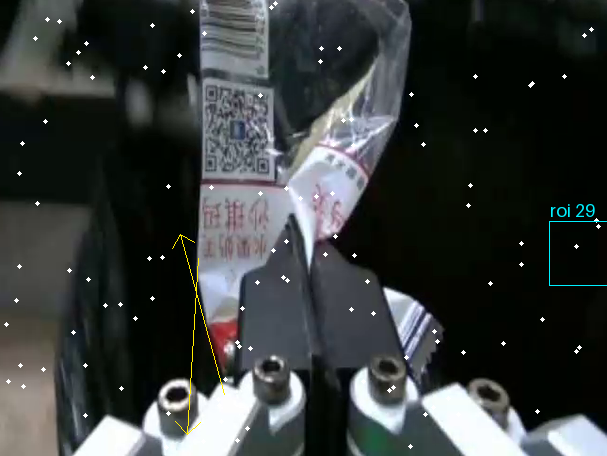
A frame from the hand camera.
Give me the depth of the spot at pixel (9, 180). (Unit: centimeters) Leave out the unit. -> 63.1
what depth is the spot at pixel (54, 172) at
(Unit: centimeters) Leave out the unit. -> 64.5
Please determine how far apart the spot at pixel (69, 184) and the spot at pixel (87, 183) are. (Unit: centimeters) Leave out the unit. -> 2.5
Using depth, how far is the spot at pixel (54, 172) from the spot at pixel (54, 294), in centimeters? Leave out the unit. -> 15.7
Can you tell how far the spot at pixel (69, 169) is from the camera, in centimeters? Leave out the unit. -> 64.9
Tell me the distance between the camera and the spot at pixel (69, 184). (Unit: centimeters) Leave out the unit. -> 65.5
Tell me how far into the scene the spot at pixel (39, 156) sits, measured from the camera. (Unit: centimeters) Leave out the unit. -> 63.3
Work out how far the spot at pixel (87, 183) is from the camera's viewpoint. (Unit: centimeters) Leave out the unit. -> 66.0
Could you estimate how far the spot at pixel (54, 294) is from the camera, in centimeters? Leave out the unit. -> 70.4
